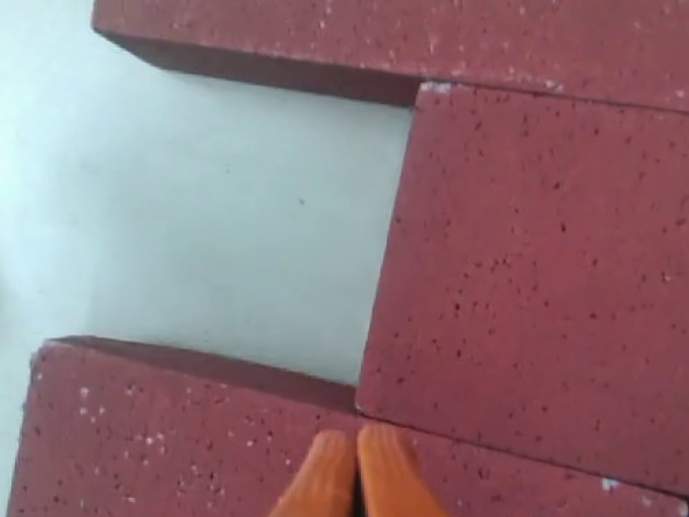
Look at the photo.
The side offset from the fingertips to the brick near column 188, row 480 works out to 62 millimetres to the left.
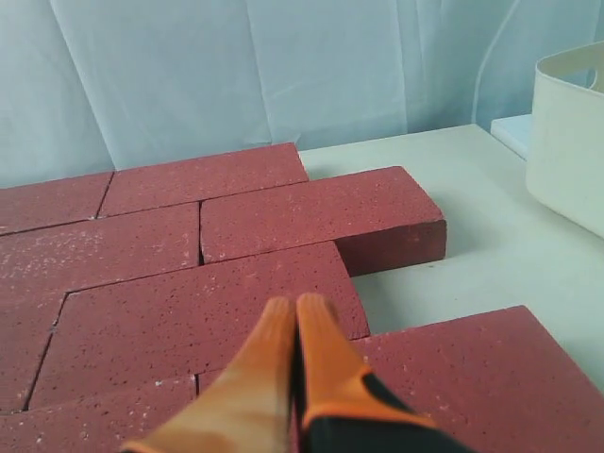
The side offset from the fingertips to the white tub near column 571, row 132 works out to 255 millimetres to the right.
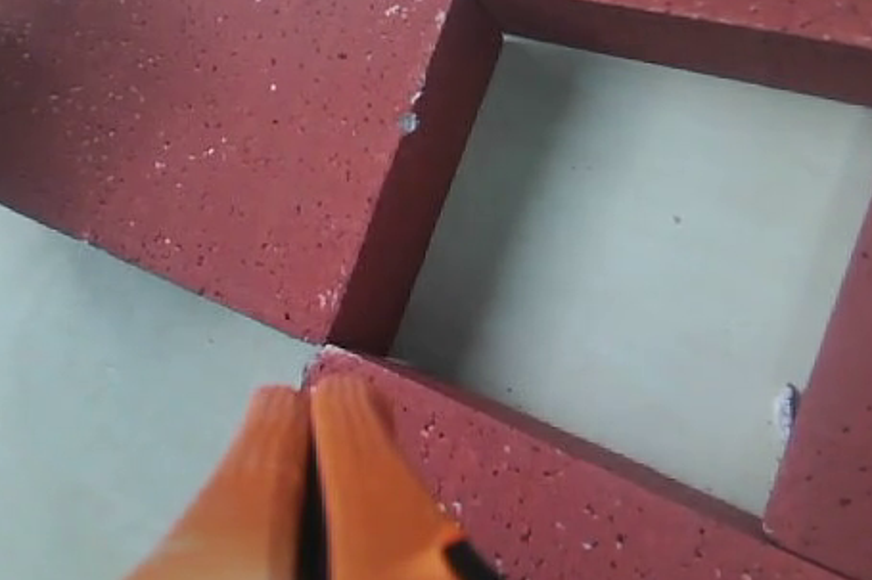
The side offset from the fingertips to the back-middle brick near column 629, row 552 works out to 78 millimetres to the right.
